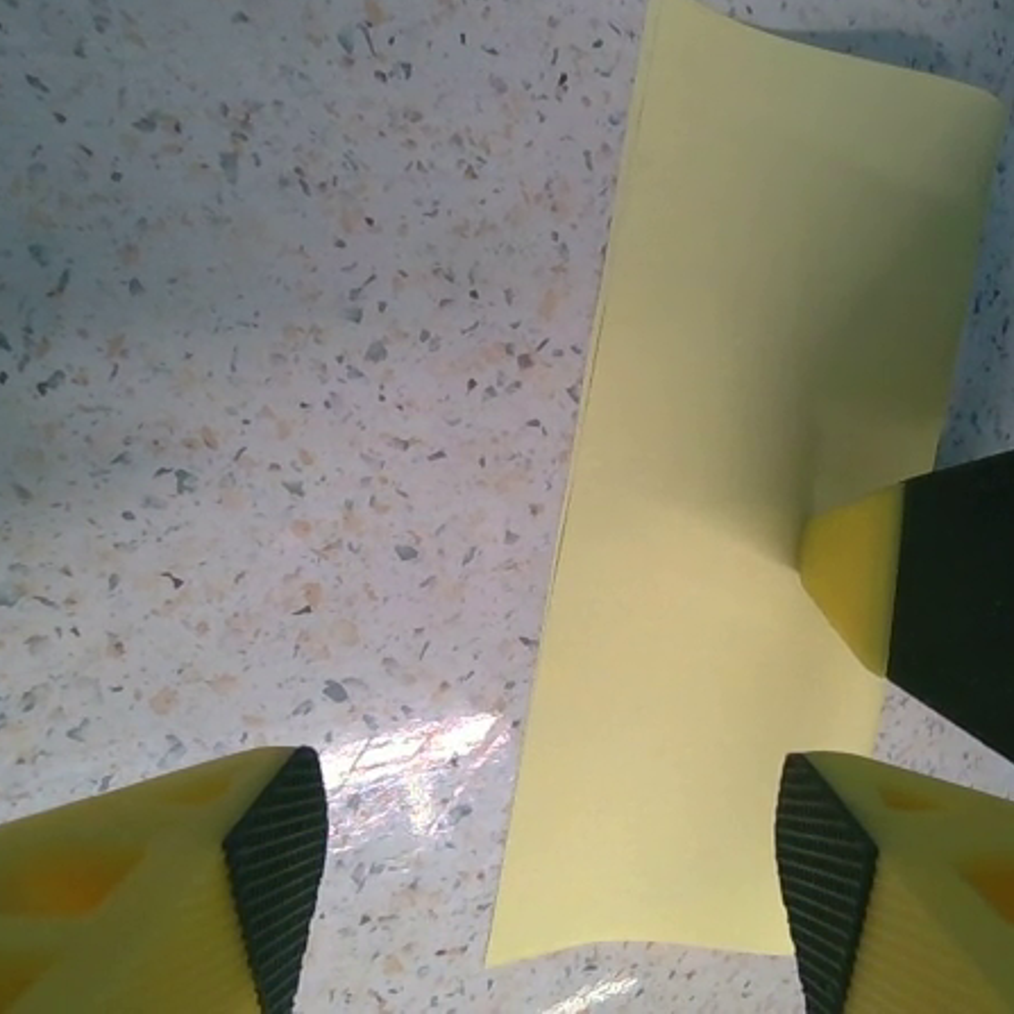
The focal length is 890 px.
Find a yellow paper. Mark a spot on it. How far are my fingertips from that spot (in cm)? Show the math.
Where the fingertips would meet: pixel (549, 792), depth ≈ 9.3 cm
Yellow paper: pixel (797, 214), depth ≈ 19.5 cm
Forward = object depth − fingertip depth = 19.5 − 9.3 = 10.2 cm
Right of the fingertips ≈ 5.6 cm
Down from the fingertips ≈ -9.1 cm
Distance = √(forward² + right² + down²) = √(10.2² + 5.6² + (-9.1)²) = 14.8 cm
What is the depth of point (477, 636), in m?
0.166
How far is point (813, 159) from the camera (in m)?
0.196
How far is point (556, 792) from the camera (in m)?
0.182
